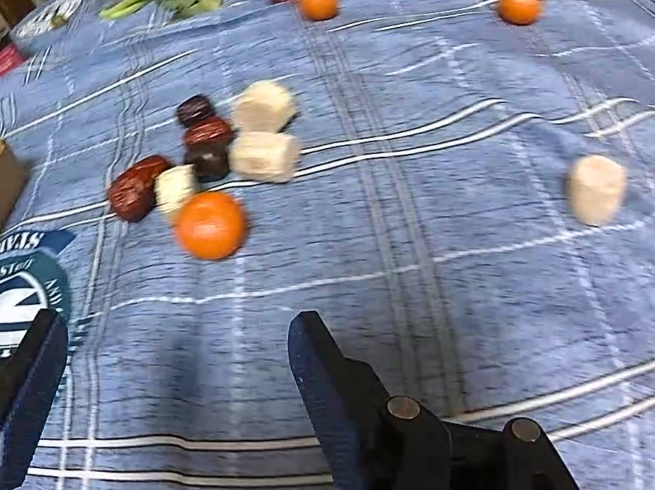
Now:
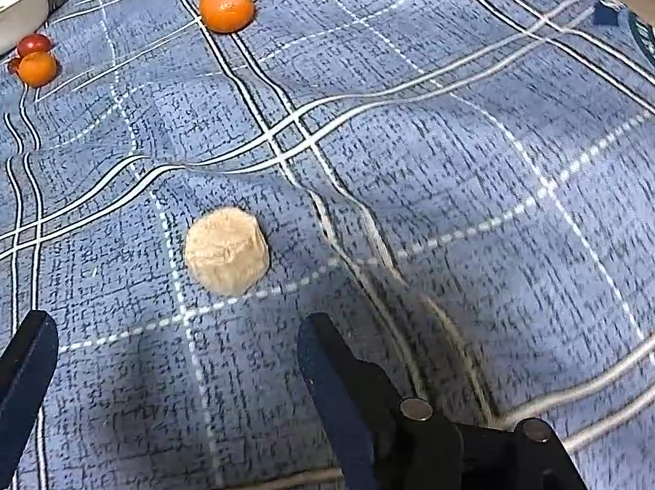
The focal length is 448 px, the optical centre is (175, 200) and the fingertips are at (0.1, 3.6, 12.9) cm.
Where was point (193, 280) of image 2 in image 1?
[564, 209]
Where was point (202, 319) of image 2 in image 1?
[579, 240]
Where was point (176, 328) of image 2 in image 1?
[560, 245]
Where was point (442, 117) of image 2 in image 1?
out of view
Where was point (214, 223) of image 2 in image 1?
[597, 165]
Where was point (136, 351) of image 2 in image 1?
[532, 261]
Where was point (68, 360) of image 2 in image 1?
[470, 264]
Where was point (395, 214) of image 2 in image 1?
out of view
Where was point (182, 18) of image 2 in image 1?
out of view
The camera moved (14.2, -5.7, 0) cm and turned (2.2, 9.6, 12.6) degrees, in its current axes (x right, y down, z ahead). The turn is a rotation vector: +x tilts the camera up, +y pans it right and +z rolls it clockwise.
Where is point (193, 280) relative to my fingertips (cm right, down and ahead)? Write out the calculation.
In image 1: (564, 209)
Lens distortion: too large to triangulate
Depth by eye: about 17.4 cm
Right of the camera = (x - centre x) * depth / focal length = (193 - 175) * 17.4 / 448 = 0.7 cm
Down from the camera = (y - centre y) * depth / focal length = (280 - 200) * 17.4 / 448 = 3.1 cm
Offset = (right, down, depth) - fingertips = (0.7, 3.1, 17.4) - (0.1, 3.6, 12.9) = (0.6, -0.5, 4.5) cm
Would closing now pinch that exact spot? no
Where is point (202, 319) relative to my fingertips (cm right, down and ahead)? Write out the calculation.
In image 1: (579, 240)
Lens distortion: too large to triangulate
Depth by eye: about 16.1 cm
Right of the camera = (x - centre x) * depth / focal length = (202 - 175) * 16.1 / 448 = 1.0 cm
Down from the camera = (y - centre y) * depth / focal length = (319 - 200) * 16.1 / 448 = 4.3 cm
Offset = (right, down, depth) - fingertips = (1.0, 4.3, 16.1) - (0.1, 3.6, 12.9) = (0.9, 0.7, 3.2) cm
Would closing now pinch that exact spot? no
